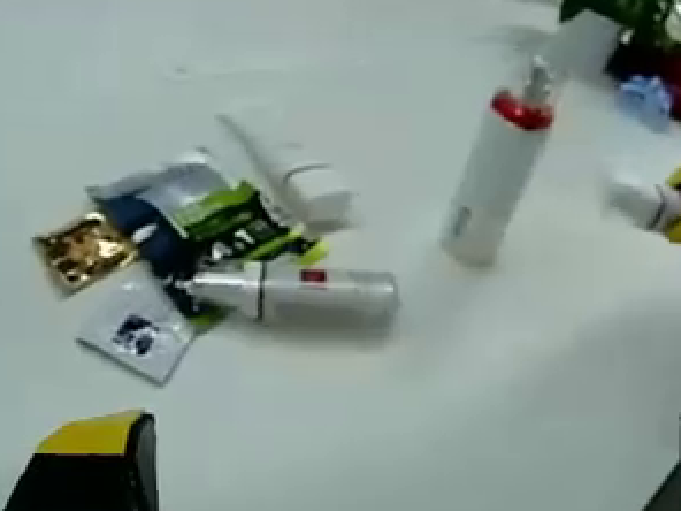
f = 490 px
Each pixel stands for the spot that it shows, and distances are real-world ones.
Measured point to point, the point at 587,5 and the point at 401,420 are 88.9 cm apart.
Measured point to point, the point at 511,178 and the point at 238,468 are 24.6 cm apart.
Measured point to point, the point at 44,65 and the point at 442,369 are 55.8 cm apart.
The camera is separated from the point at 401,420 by 25.8 cm.
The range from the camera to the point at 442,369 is 28.9 cm.
